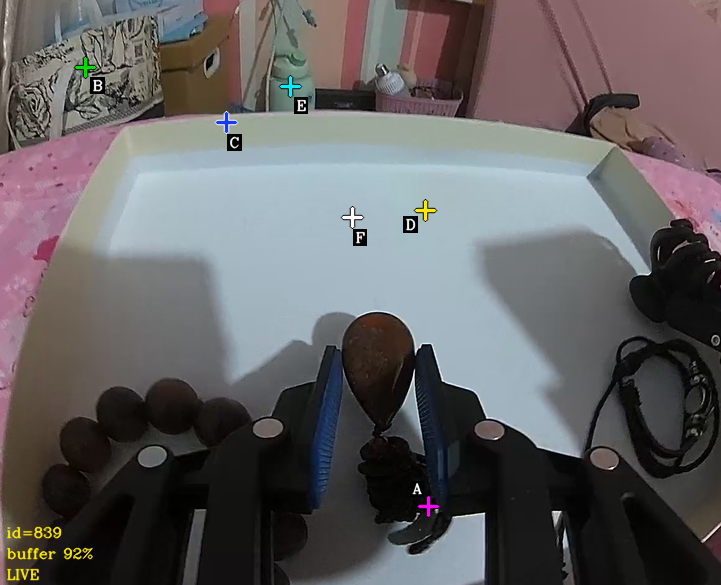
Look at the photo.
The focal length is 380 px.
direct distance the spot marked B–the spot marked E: 46.8 cm
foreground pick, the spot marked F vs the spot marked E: the spot marked F
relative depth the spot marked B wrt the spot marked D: 13.9 cm
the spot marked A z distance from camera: 10.3 cm
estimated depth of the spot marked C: 18.2 cm
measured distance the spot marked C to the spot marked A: 19.8 cm
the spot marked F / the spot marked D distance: 4.0 cm
